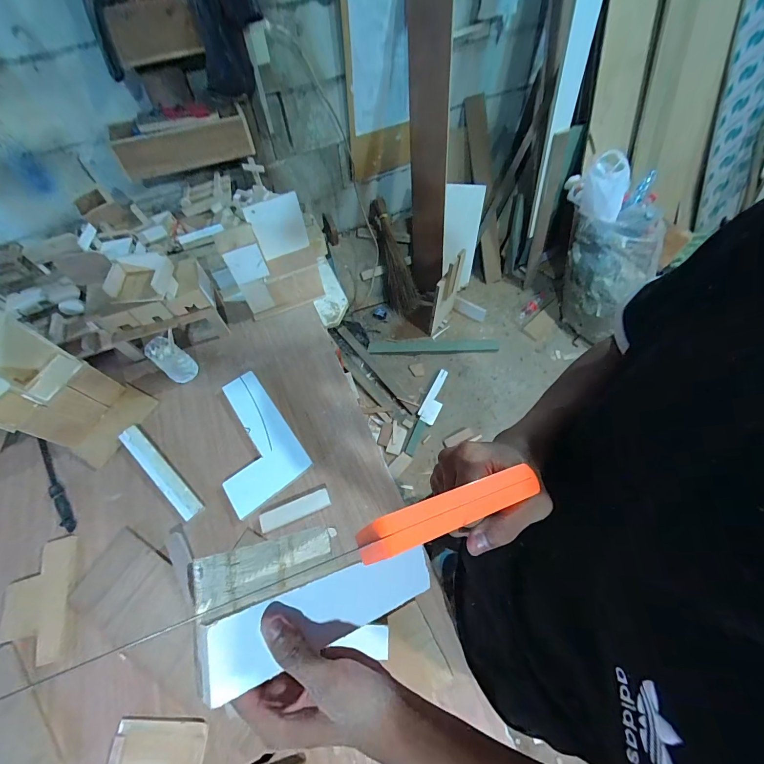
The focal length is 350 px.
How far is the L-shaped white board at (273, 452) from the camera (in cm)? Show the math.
Endpoints: (223, 386), (289, 484)
True size ≈ 25.6 cm
Size in pixels = √((289 − 223)² + (484 − 386)²) = 118 px
Distance from the camera = focal length × true size / size in pixels = 350 × 25.6 / 118 = 75.9 cm
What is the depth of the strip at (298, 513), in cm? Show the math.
Endpoints: (259, 526), (329, 496)
True size ≈ 15.0 cm
Size in pixels = √((329 − 259)² + (526 − 496)²) = 76 px
Distance from the camera = focal length × true size / size in pixels = 350 × 15.0 / 76 = 69.1 cm
